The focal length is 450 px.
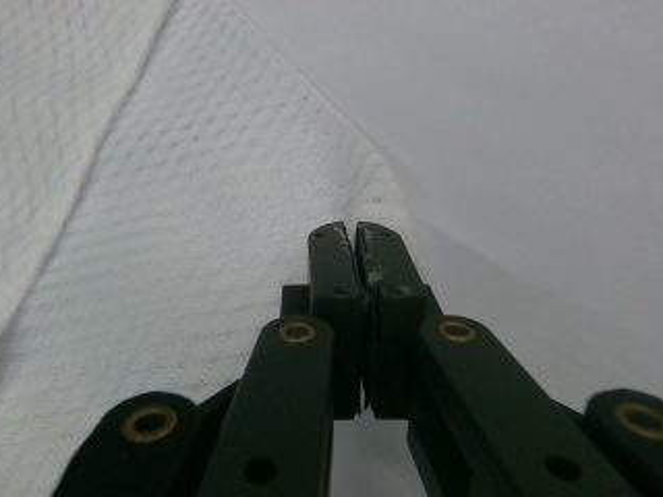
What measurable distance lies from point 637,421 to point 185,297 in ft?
0.373

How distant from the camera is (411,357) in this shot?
0.254 ft

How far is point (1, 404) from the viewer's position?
118 mm

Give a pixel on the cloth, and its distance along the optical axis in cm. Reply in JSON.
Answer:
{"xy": [143, 237], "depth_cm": 15.0}

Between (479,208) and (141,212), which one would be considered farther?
(141,212)

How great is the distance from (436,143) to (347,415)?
0.091 meters

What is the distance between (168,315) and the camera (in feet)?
0.431

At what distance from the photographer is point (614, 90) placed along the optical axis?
0.460ft

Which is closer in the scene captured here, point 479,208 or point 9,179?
point 479,208

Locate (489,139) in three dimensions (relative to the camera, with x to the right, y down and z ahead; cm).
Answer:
(4.8, -3.3, 13.8)

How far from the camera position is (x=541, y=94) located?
14.3 centimetres

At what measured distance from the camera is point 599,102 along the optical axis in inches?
5.47

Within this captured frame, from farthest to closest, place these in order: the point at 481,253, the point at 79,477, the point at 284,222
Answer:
the point at 284,222 → the point at 481,253 → the point at 79,477

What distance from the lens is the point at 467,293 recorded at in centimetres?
11.9

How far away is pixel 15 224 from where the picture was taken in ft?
0.509

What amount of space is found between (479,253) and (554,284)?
2.0 centimetres

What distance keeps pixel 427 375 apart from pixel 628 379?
6.4 centimetres

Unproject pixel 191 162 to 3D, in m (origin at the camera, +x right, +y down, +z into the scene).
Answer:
(-0.050, -0.031, 0.161)
